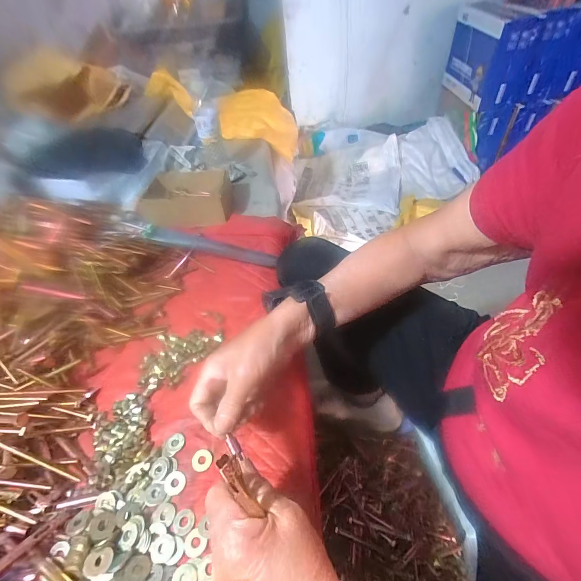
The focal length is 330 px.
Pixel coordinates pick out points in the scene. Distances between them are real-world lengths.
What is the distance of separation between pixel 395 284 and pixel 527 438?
0.183 metres

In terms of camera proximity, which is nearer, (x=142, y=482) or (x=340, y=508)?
(x=142, y=482)

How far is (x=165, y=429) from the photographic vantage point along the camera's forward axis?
0.394 meters

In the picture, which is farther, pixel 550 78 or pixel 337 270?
pixel 550 78

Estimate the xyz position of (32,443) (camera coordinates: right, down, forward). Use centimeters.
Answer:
(-30.6, 18.1, 39.0)

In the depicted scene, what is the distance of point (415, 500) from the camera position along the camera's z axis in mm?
638

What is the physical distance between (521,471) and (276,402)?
0.247m

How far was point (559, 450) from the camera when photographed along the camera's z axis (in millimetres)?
226

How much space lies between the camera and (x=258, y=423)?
39.0 cm

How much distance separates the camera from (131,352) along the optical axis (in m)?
0.486

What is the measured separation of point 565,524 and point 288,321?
25.4cm

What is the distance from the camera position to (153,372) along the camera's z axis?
17.65 inches

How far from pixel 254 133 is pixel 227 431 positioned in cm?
100.3

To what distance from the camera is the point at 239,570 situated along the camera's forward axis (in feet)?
0.698

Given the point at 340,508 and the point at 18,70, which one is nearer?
the point at 340,508

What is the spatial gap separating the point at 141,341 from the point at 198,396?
0.727ft

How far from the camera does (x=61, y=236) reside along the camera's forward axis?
563 millimetres

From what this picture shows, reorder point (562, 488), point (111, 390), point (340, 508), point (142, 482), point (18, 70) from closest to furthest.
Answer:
point (562, 488)
point (142, 482)
point (111, 390)
point (340, 508)
point (18, 70)

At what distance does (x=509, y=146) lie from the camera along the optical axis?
160.3cm

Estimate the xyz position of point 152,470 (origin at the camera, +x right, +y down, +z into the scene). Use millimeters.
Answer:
(-151, 196, 361)

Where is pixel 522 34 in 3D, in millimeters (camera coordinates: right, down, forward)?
(999, -1106, 1383)

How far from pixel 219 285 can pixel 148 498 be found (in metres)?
0.317

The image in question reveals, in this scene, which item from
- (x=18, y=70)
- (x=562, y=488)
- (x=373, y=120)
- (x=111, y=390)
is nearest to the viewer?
(x=562, y=488)
